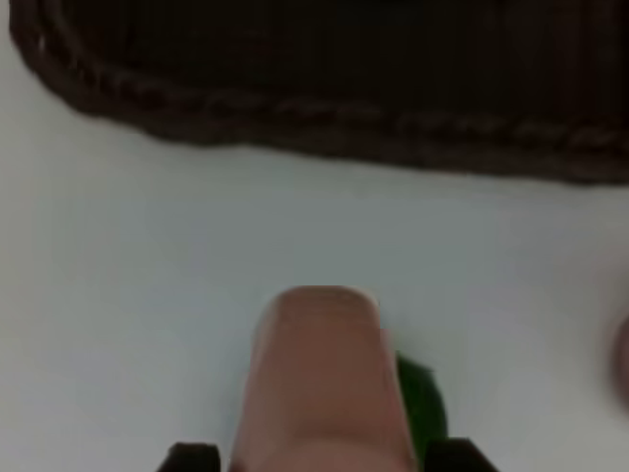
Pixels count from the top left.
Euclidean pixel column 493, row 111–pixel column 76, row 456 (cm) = 23.1
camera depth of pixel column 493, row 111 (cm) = 37.5
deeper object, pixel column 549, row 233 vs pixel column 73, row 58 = pixel column 549, row 233
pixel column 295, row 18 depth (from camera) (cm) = 36.1
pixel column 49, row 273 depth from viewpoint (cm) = 32.7
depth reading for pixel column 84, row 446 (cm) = 32.0
